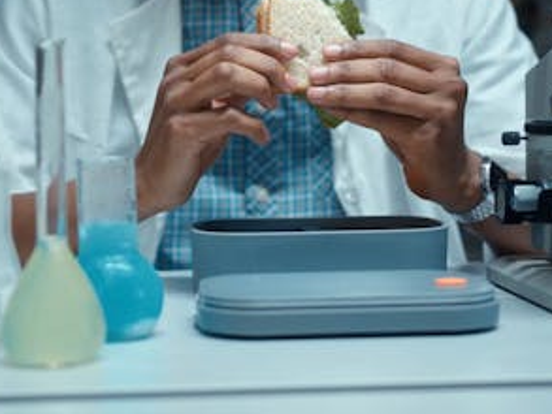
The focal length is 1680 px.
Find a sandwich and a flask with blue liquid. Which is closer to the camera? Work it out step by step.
Sandwich: at (308, 31), depth ≈ 138.1 cm
Flask with blue liquid: at (115, 247), depth ≈ 110.8 cm
Compare the depths: 110.8 < 138.1
Closer to the camera: flask with blue liquid
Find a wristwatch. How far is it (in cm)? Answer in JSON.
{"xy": [487, 196], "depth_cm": 135.0}
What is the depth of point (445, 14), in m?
1.811
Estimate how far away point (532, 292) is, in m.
1.228
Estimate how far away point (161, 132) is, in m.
1.451
